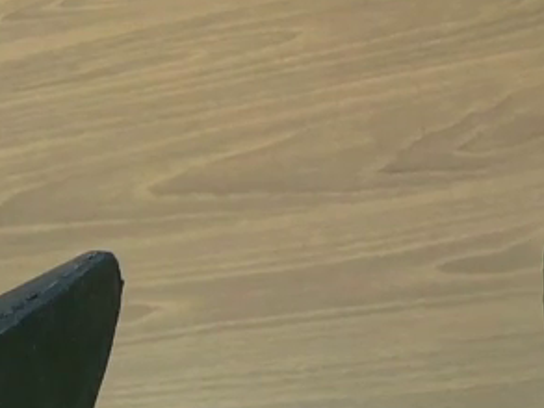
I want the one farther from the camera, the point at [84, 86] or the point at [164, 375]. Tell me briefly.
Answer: Probably the point at [84, 86].
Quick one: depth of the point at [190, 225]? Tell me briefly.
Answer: It's roughly 15.6 inches from the lens.
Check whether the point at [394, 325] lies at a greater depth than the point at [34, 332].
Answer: Yes
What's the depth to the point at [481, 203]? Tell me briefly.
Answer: Its depth is about 13.4 inches.
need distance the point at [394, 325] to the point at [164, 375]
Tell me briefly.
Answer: Around 4.4 inches.
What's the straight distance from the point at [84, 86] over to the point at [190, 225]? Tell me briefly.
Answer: About 5.7 inches, straight-line.
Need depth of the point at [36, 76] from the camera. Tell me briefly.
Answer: The camera is 19.8 inches from the point at [36, 76].
